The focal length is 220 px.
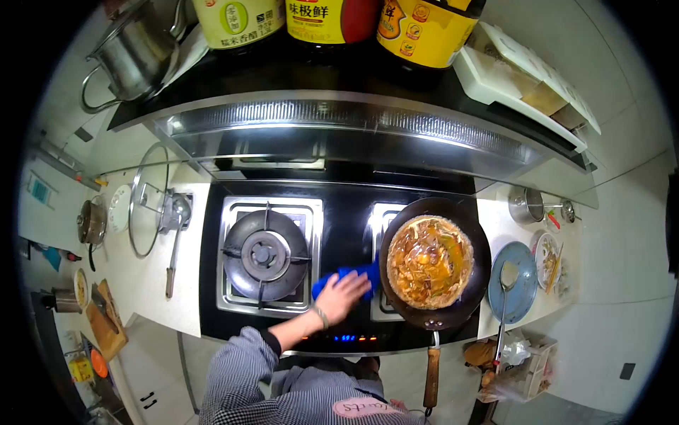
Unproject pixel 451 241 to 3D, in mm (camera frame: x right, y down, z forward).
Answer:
(276, 50, 557)

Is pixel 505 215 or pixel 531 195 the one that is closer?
pixel 531 195

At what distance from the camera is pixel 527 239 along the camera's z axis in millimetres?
673

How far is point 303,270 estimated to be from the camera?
54.9cm

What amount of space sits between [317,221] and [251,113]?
1.114 feet

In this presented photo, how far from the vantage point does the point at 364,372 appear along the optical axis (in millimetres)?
674

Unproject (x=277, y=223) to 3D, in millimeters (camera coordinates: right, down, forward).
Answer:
(-201, -1, 567)

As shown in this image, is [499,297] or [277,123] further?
[499,297]

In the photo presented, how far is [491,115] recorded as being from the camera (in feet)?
0.679

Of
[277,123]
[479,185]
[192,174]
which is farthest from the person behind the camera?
[479,185]

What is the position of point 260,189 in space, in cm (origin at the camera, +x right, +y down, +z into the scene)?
(-29.3, -11.1, 65.4)

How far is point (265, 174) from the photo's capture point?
0.627m

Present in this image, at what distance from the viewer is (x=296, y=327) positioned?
0.435 m

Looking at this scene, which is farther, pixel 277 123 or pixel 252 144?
pixel 252 144

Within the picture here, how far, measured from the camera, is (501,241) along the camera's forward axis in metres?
0.654

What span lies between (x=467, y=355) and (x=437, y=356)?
1291 mm

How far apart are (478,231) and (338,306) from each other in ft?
1.394

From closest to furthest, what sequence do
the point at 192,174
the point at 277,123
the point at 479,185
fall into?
the point at 277,123
the point at 192,174
the point at 479,185

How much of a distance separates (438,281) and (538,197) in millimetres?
564

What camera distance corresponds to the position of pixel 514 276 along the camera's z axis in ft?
2.004

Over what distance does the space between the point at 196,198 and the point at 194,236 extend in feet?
0.398

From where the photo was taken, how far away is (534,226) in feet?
2.247

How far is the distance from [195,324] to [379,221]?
0.655m
